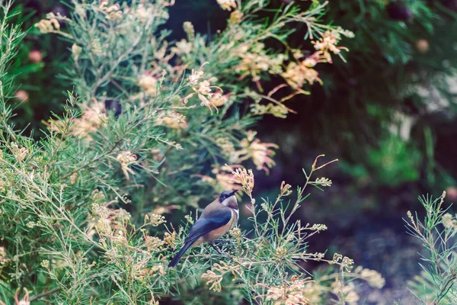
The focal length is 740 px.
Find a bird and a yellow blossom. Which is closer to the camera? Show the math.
Bird: pixel (212, 223), depth ≈ 101.5 cm
Yellow blossom: pixel (328, 45), depth ≈ 114.8 cm
Comparison: 101.5 < 114.8
Answer: bird
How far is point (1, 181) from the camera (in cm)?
97.3
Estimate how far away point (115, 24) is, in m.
1.304
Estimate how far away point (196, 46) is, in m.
1.347
